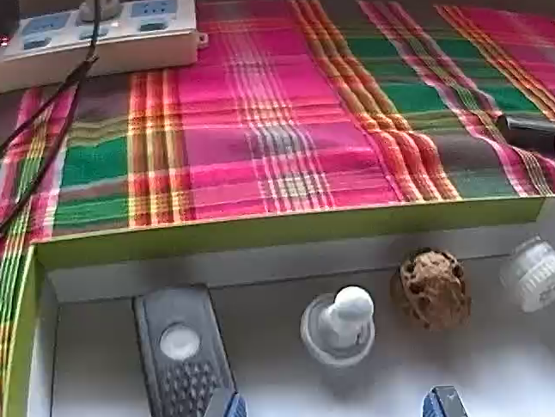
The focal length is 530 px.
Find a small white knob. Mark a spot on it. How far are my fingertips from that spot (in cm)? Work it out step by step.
Where the fingertips would meet: pixel (332, 405), depth ~ 13.1 cm
Small white knob: pixel (338, 328), depth ~ 17.2 cm
Forward = object depth - fingertip depth = 17.2 - 13.1 = 4.1 cm
Right of the fingertips ~ 0.2 cm
Down from the fingertips ~ -1.5 cm
Straight-line distance = sqrt(forward**2 + right**2 + down**2) = sqrt(4.1**2 + 0.2**2 + (-1.5)**2) = 4.4 cm
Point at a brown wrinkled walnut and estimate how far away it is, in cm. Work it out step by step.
Position in the image: (430, 287)
Edge pixels: (400, 263), (468, 315)
Size in the image = sqrt((468 - 400)**2 + (315 - 263)**2) = 86 px
Real size ~ 3.1 cm
Depth = focal length * real size / size in the image = 530 * 3.1 / 86 = 19.1 cm
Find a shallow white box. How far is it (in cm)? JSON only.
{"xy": [300, 234], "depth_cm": 19.1}
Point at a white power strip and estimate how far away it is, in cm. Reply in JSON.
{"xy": [51, 49], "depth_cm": 28.8}
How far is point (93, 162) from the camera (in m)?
0.248
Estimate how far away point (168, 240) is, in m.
0.178
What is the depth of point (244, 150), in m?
0.261
